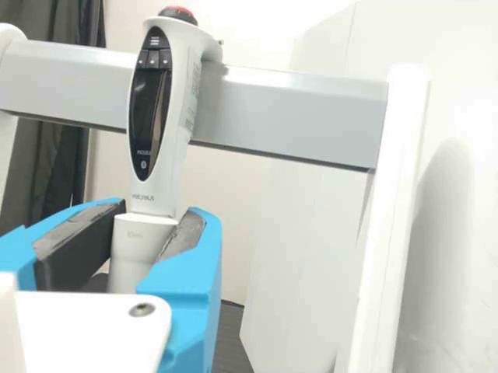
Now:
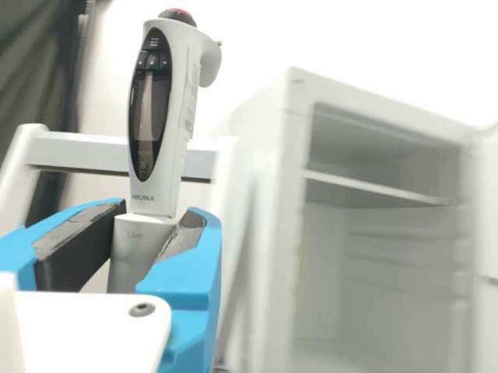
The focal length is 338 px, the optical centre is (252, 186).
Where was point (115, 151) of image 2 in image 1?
hidden
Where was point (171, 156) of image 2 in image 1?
moved
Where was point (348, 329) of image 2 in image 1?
hidden
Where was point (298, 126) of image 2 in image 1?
out of view
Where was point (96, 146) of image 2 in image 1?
[117, 77]
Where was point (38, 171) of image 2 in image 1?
[17, 119]
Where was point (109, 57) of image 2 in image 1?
out of view
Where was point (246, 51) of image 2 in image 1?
out of view
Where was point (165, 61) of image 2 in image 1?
moved
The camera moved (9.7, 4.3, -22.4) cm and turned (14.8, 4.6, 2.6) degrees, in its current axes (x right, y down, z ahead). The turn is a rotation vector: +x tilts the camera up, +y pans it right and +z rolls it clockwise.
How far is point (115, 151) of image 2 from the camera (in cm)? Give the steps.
Match in image 1: hidden, so can't triangulate
Depth by eye ≈ 43.6 cm
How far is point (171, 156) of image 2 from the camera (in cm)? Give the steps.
Match in image 1: it moved, so can't triangulate
Depth by eye ≈ 12.9 cm
